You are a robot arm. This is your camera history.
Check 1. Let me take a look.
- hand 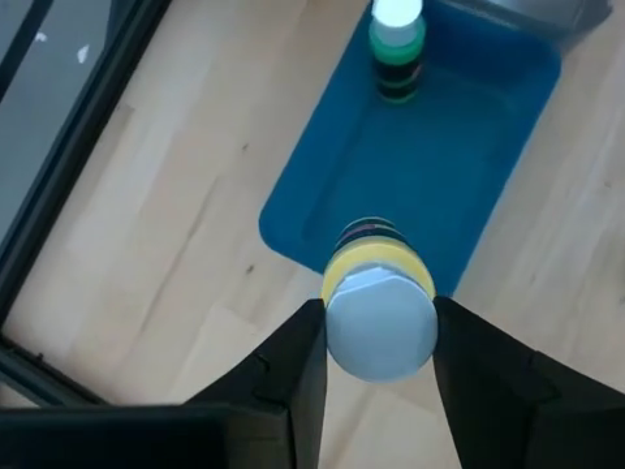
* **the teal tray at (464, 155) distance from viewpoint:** 30.8 cm
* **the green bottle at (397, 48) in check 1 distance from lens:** 24.7 cm
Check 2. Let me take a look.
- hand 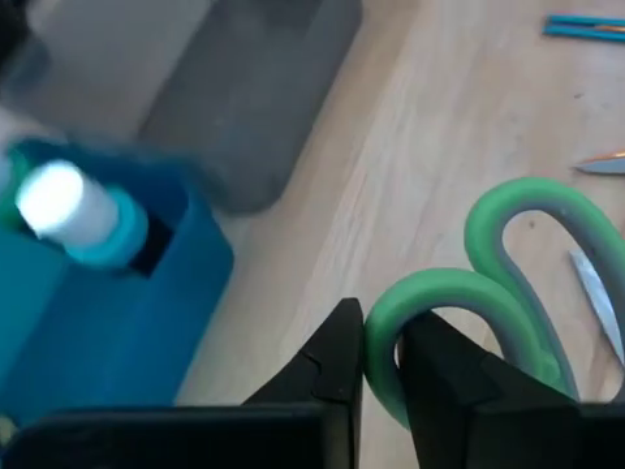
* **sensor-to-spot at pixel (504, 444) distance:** 4.7 cm
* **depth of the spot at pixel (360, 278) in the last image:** 22.2 cm
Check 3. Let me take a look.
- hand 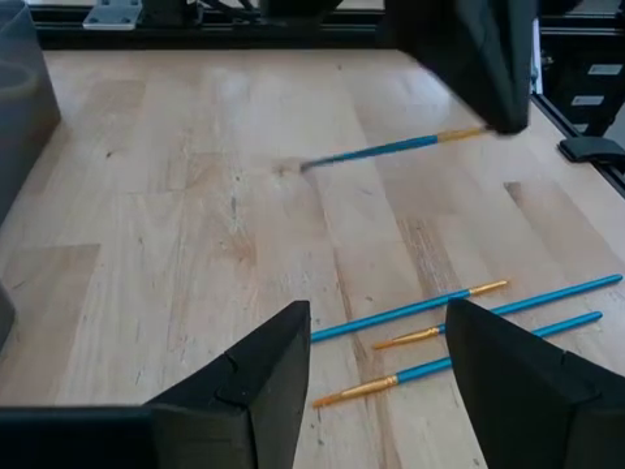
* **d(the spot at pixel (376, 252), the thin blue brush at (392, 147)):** 11.8 cm
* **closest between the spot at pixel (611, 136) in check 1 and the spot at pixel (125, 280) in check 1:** the spot at pixel (611, 136) in check 1
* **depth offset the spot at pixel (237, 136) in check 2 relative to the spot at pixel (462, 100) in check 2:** -5.2 cm
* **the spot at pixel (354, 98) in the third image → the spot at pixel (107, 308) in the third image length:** 28.1 cm
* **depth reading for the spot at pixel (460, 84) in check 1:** 31.5 cm
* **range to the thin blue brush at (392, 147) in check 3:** 34.4 cm
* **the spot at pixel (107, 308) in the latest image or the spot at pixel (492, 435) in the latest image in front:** the spot at pixel (492, 435) in the latest image
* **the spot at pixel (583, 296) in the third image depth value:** 24.1 cm
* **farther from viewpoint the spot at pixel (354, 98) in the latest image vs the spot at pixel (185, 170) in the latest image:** the spot at pixel (354, 98) in the latest image
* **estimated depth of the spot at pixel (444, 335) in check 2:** 8.0 cm
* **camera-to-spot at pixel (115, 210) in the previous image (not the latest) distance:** 17.5 cm
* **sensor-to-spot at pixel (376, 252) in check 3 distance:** 26.3 cm
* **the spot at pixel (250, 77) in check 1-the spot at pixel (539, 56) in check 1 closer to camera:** the spot at pixel (539, 56) in check 1
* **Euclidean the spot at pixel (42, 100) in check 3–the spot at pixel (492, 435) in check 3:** 37.1 cm
